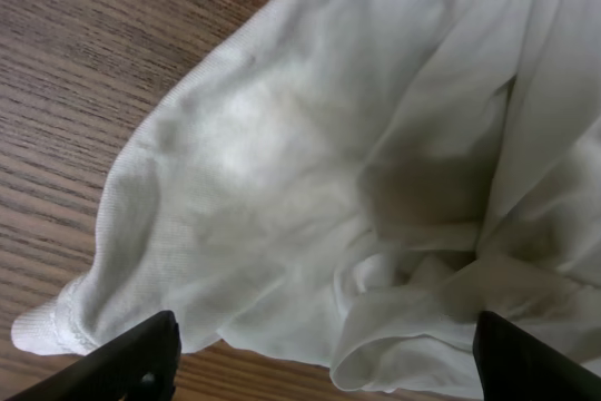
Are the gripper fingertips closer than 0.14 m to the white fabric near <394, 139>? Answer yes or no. Yes.
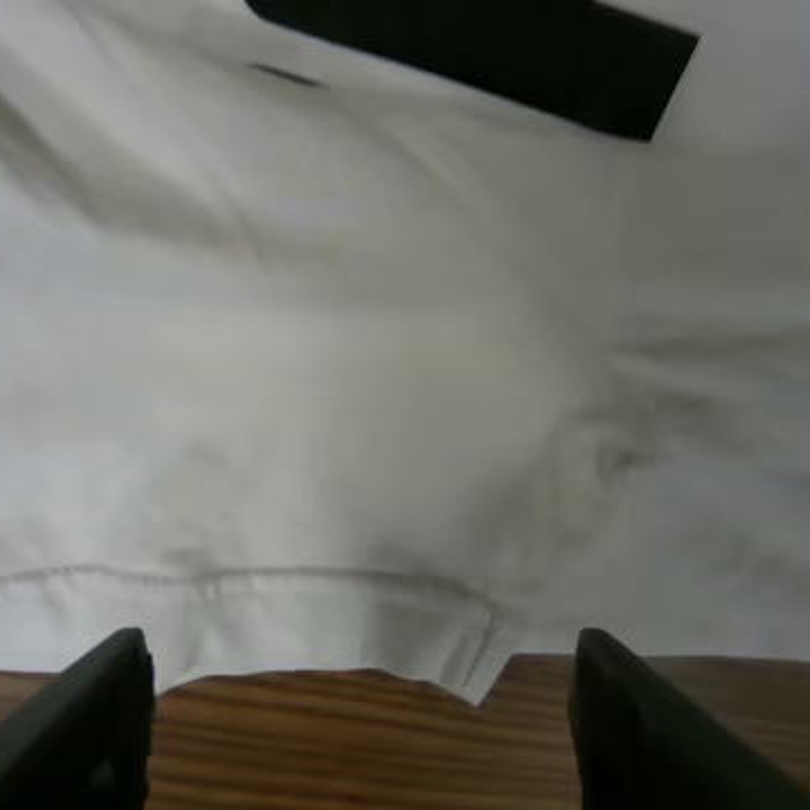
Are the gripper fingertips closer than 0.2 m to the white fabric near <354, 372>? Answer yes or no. Yes.
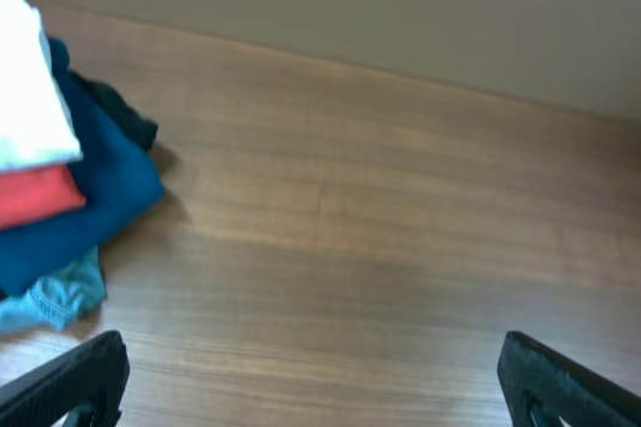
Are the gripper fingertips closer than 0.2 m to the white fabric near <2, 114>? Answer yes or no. No.
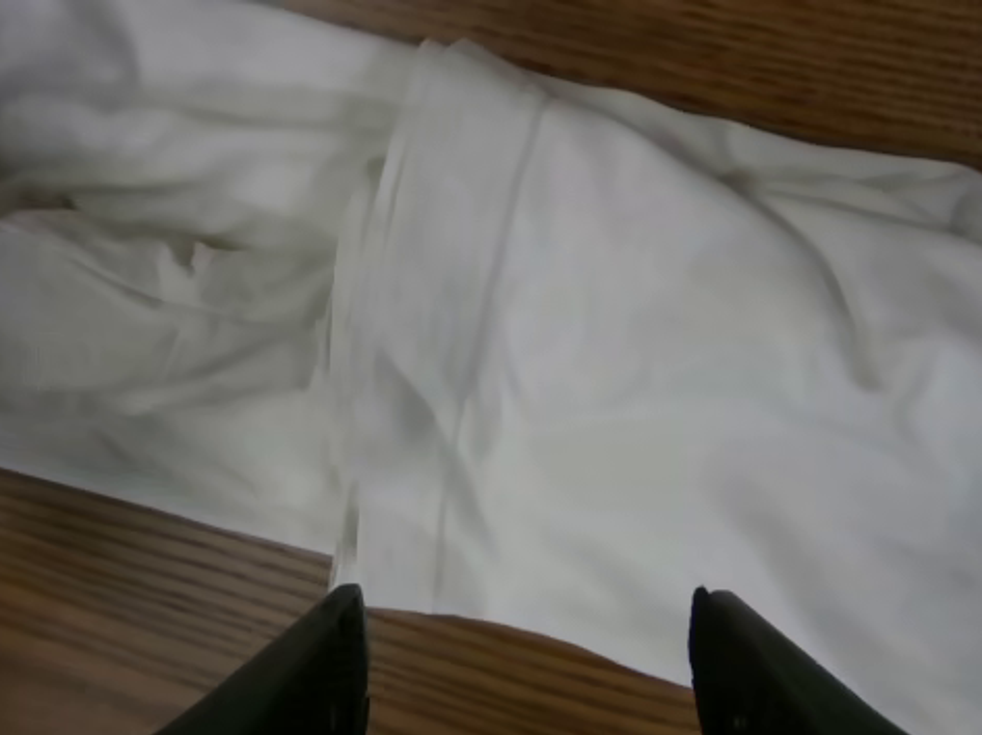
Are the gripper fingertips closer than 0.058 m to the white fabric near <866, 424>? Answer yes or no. No.
